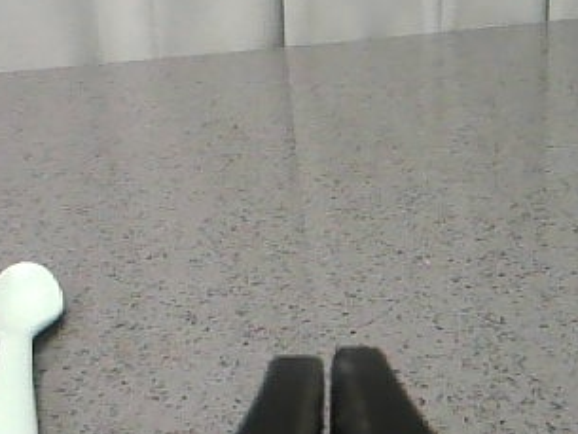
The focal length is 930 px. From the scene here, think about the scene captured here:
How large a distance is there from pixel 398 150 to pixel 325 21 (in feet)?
0.876

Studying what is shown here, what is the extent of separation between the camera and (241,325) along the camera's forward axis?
1.232 ft

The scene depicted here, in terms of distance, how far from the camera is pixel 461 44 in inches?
29.29

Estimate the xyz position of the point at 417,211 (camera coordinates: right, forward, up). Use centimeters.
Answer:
(6.3, 46.2, 0.3)

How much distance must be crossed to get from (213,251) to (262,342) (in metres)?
0.085

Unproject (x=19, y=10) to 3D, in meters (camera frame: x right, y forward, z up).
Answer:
(-0.212, 0.750, 0.163)

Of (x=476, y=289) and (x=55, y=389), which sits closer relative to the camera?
(x=55, y=389)

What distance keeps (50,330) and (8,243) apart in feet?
0.317

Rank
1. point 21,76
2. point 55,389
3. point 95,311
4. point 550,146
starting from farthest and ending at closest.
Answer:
point 21,76 → point 550,146 → point 95,311 → point 55,389

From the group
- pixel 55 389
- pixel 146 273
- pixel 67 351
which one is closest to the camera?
pixel 55 389

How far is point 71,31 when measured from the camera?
767 millimetres

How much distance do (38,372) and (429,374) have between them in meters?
0.143

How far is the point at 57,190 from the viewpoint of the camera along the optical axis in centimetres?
52.2

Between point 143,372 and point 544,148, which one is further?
point 544,148

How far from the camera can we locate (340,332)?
365 millimetres

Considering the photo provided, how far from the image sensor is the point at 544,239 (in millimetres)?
423

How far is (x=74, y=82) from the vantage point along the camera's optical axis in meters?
0.718

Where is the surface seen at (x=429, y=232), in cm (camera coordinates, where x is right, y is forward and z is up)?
(6.5, 43.8, -0.7)

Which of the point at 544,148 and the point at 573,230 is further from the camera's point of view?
the point at 544,148

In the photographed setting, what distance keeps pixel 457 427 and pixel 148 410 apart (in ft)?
0.343

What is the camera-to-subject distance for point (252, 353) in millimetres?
355

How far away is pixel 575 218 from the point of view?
1.441 ft

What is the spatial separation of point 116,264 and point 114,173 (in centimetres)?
11.9
